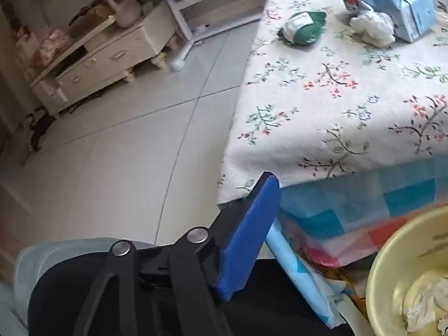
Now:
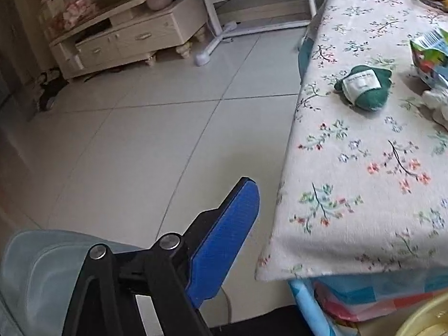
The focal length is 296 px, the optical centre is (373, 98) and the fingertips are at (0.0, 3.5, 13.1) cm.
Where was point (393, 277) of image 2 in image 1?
[348, 193]
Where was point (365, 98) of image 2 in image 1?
[300, 34]
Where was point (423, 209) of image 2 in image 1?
[351, 107]
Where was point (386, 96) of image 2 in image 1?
[320, 31]
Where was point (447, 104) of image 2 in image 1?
[368, 22]
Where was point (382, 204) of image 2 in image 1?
[315, 109]
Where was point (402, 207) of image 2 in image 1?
[333, 108]
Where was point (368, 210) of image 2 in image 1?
[303, 116]
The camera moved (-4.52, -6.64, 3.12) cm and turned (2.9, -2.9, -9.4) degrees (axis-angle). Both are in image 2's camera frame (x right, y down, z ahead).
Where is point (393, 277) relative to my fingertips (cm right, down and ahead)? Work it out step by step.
Match in image 1: (348, 193)
Lens distortion: too large to triangulate
Estimated depth ~ 24.1 cm
Right of the camera ~ 1.9 cm
Down from the camera ~ 16.9 cm
Offset = (right, down, depth) - fingertips = (1.9, 16.9, 24.1) - (0.0, 3.5, 13.1) = (1.9, 13.4, 11.0) cm
Between the fingers? no
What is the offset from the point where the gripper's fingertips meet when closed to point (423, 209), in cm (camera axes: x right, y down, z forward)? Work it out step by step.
Match in image 1: (351, 107)
Lens distortion: too large to triangulate
Estimated depth ~ 20.9 cm
Right of the camera ~ 3.8 cm
Down from the camera ~ 8.4 cm
Offset = (right, down, depth) - fingertips = (3.8, 8.4, 20.9) - (0.0, 3.5, 13.1) = (3.8, 4.9, 7.8) cm
Between the fingers? no
